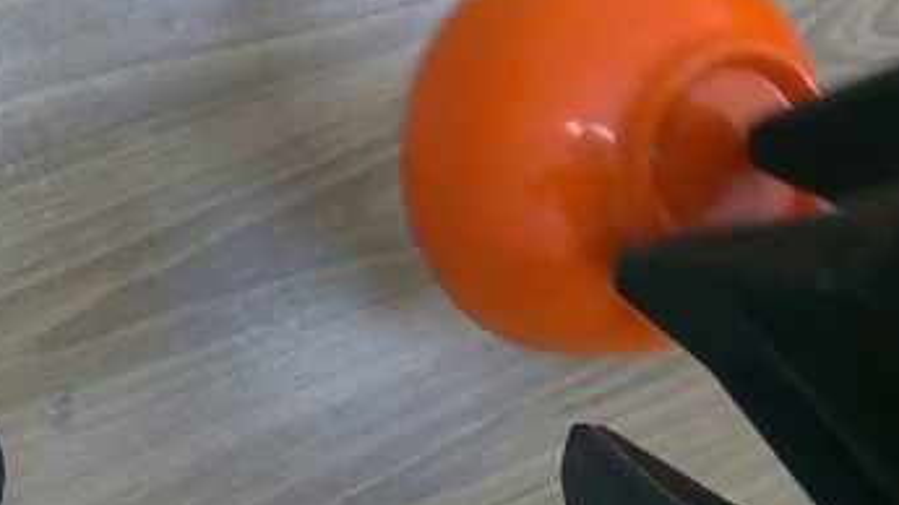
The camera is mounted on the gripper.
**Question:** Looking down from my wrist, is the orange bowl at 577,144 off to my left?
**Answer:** No

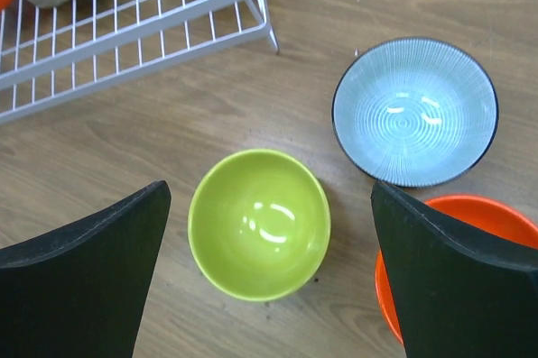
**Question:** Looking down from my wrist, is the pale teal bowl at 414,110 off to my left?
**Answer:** No

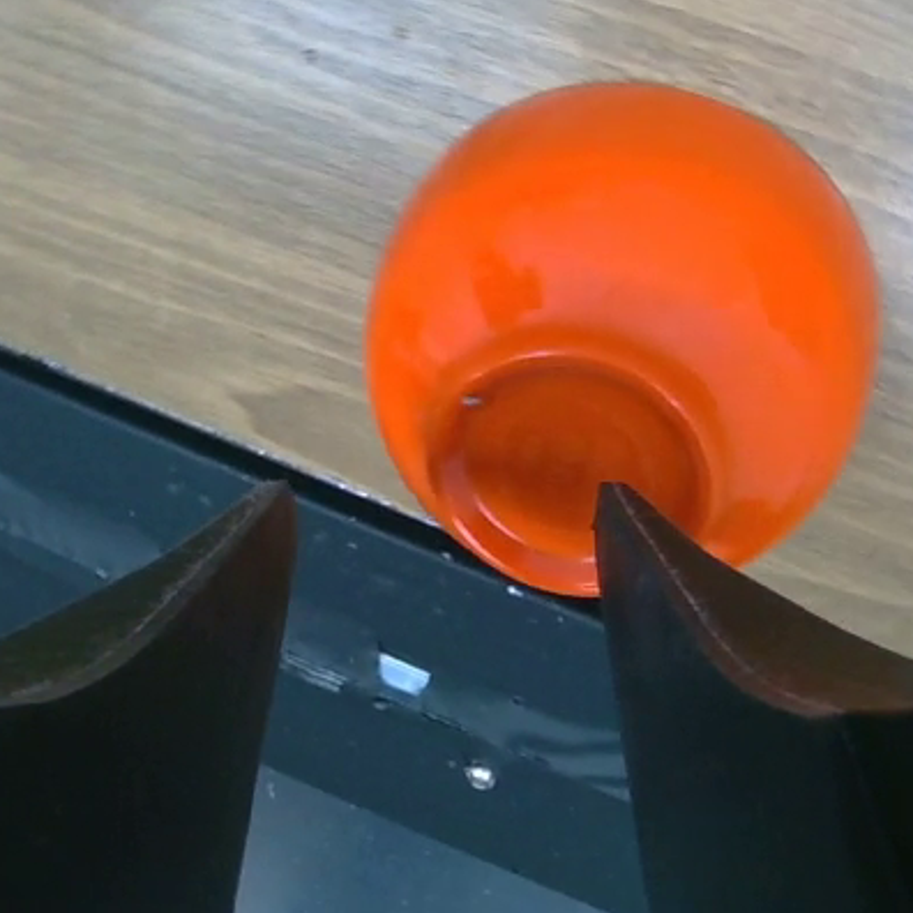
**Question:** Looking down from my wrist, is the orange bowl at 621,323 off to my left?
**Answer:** No

